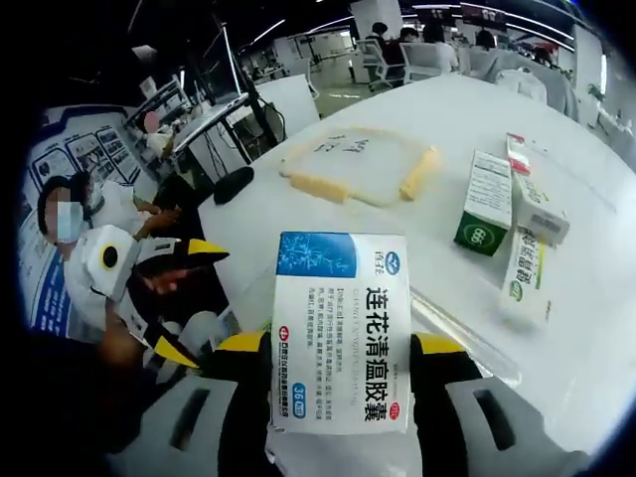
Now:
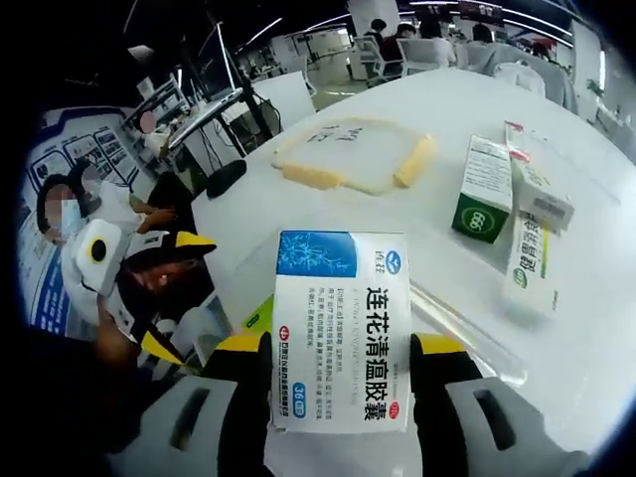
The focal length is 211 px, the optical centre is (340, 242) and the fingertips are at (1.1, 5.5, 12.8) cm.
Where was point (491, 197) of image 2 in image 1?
[492, 215]
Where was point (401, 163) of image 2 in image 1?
[407, 175]
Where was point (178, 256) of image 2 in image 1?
[188, 263]
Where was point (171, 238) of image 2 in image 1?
[183, 246]
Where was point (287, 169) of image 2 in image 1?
[295, 178]
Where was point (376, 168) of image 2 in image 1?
[382, 180]
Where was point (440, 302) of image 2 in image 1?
[440, 309]
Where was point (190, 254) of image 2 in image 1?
[201, 261]
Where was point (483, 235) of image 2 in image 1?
[483, 248]
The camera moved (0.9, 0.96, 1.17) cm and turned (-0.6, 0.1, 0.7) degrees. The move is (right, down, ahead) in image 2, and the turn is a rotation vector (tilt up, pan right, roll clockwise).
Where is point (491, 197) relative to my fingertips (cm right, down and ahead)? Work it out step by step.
Same point in image 1: (492, 215)
Lens distortion: too large to triangulate
Depth by eye ~ 14.2 cm
Right of the camera ~ 12.8 cm
Down from the camera ~ -3.8 cm
Offset = (right, down, depth) - fingertips = (12.8, -3.8, 14.2) - (1.1, 5.5, 12.8) = (11.7, -9.3, 1.4) cm
Between the fingers? no
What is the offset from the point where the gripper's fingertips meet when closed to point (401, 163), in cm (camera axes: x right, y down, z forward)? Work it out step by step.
Same point in image 1: (407, 175)
Lens distortion: too large to triangulate
Depth by eye ~ 24.7 cm
Right of the camera ~ 7.9 cm
Down from the camera ~ -10.0 cm
Offset = (right, down, depth) - fingertips = (7.9, -10.0, 24.7) - (1.1, 5.5, 12.8) = (6.8, -15.5, 11.9) cm
Between the fingers? no
